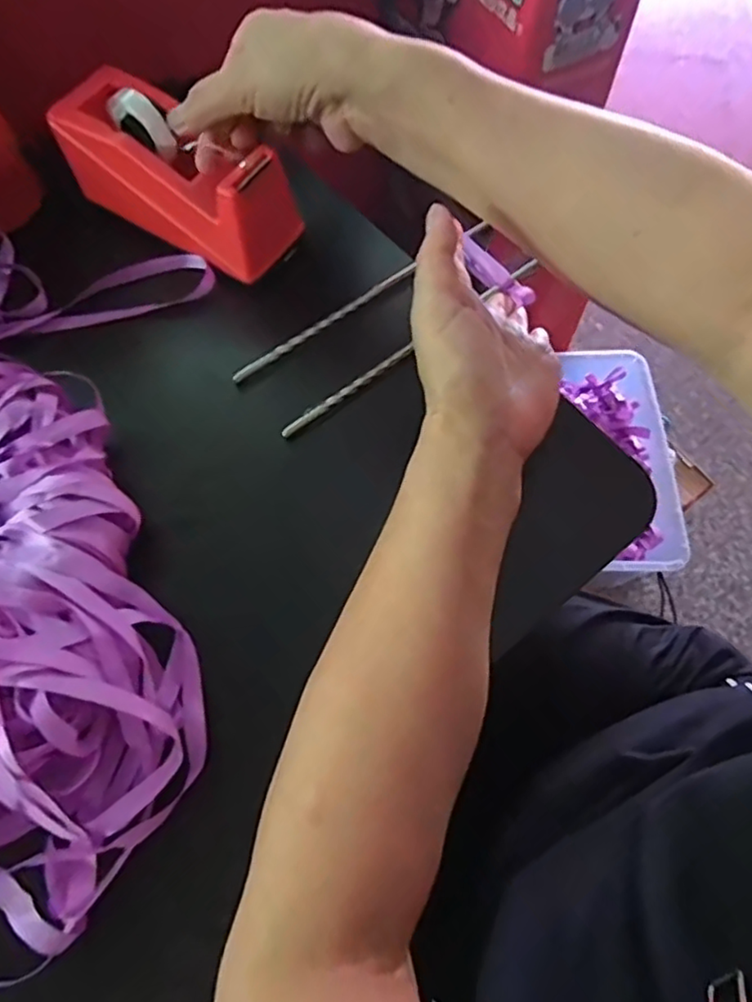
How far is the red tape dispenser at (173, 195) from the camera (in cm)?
39.4
